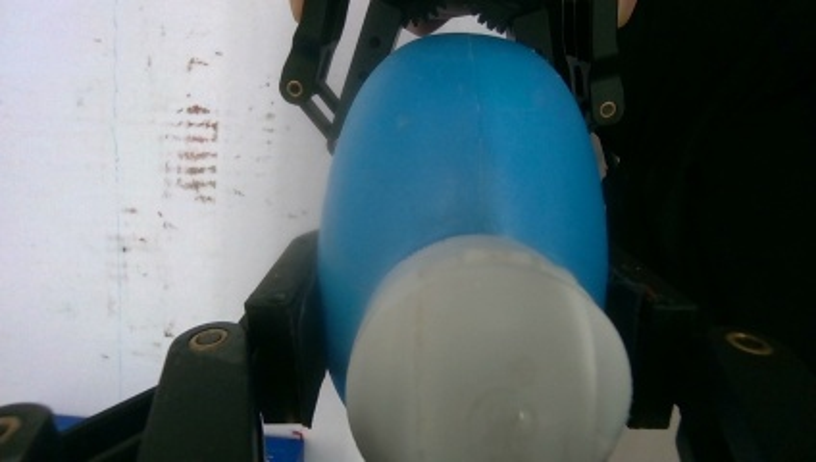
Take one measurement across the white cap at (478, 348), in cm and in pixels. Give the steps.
True size ≈ 3.4 cm
Endpoints: (355, 348), (622, 348)
Size in the image = 622 - 355 = 267 px
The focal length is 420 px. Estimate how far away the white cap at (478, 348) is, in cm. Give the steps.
Distance = focal length × true size / size in the image = 420 × 3.4 / 267 = 5.3 cm
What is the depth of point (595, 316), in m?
0.05
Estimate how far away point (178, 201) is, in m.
0.32
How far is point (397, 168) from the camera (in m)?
0.07
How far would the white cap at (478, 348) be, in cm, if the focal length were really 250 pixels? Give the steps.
Distance = focal length × true size / size in the image = 250 × 3.4 / 267 = 3.2 cm
